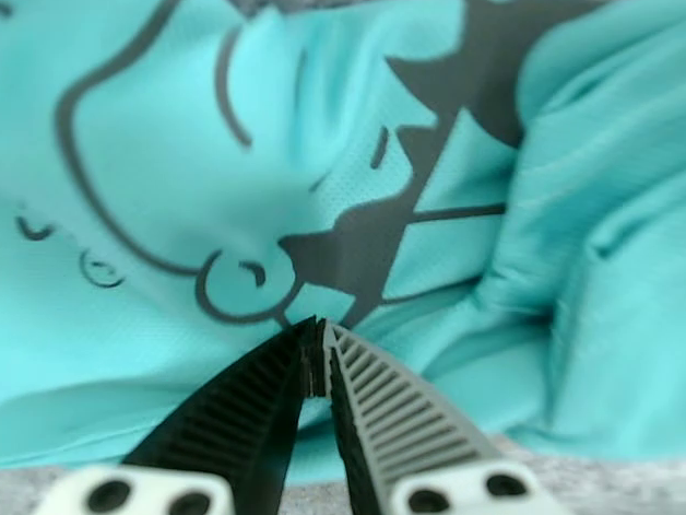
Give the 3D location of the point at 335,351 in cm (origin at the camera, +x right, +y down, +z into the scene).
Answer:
(-0.2, 2.1, 11.2)

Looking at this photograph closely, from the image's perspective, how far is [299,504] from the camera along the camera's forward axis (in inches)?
6.51

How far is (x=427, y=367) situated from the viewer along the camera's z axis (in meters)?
0.138

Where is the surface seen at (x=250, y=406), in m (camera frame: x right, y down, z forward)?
(-0.018, 0.029, 0.098)

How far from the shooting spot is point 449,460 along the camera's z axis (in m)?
0.081

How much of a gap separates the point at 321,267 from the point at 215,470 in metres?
0.060

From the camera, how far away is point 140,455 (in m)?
0.082

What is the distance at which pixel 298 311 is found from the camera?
134 mm

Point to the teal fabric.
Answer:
[157, 161]

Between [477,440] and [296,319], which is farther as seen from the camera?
[296,319]

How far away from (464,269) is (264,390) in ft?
0.204

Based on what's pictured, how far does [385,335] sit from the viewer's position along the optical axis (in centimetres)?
13.6

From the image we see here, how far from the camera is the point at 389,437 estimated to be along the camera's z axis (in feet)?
0.284

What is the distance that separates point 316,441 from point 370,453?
2.35 inches

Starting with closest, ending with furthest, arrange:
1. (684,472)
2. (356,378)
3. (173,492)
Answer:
(173,492)
(356,378)
(684,472)

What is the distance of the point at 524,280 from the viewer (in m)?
0.130

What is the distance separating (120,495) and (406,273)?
3.27 inches

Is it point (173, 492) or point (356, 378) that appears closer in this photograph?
point (173, 492)
